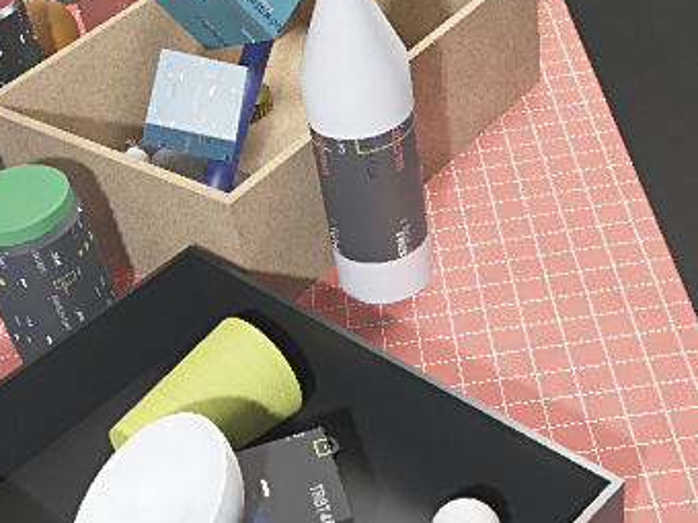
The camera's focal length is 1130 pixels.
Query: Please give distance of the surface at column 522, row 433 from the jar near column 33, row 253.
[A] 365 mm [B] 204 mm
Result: [A] 365 mm
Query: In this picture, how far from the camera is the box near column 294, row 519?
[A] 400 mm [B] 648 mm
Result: [B] 648 mm
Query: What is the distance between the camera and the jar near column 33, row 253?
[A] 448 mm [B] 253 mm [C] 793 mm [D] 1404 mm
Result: [C] 793 mm
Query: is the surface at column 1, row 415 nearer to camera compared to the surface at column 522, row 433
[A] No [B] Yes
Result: [A] No
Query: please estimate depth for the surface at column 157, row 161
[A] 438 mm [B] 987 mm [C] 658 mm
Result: [B] 987 mm
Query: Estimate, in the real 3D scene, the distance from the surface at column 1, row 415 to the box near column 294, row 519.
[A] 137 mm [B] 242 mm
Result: [B] 242 mm
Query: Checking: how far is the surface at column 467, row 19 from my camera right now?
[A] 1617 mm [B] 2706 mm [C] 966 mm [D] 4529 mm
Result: [C] 966 mm
